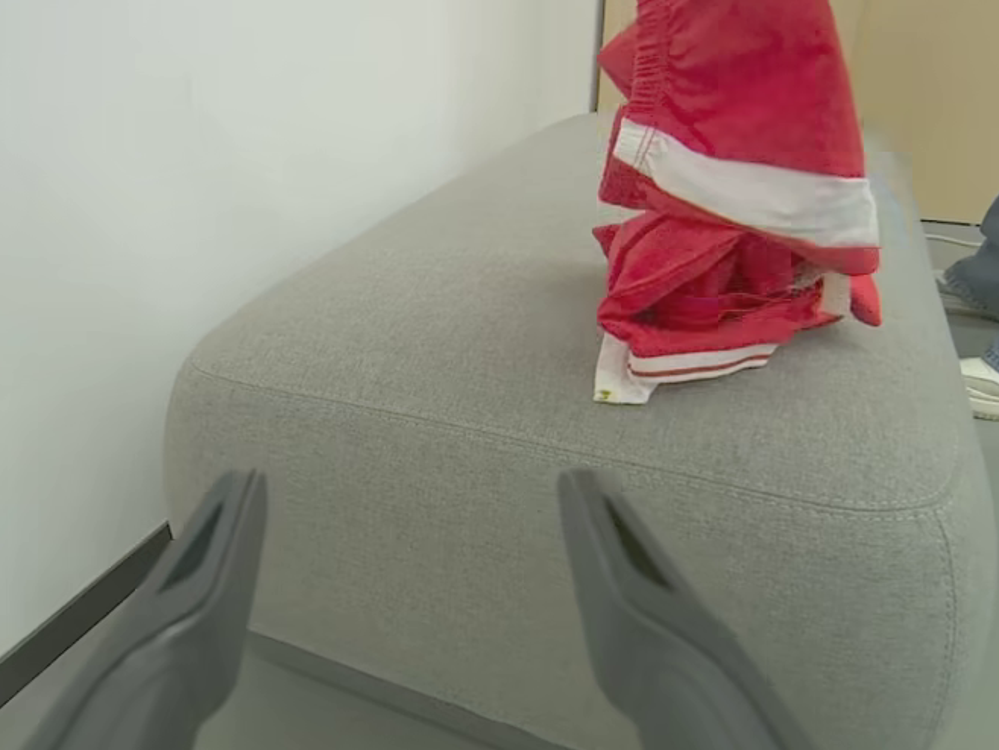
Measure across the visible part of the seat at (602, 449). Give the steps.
Physical size ≈ 56.7 cm
Opposite edges: (170, 404), (989, 490)
Size in pixels = √((989 - 170)² + (490 - 404)²) = 824 px
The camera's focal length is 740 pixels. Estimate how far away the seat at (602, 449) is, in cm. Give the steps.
Depth = focal length · physical size / size in pixels = 740 · 56.7 / 824 = 50.9 cm
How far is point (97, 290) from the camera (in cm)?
74.7
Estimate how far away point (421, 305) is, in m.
0.574
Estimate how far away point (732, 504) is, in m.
0.419
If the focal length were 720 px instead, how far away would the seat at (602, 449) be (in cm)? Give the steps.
Depth = focal length · physical size / size in pixels = 720 · 56.7 / 824 = 49.5 cm
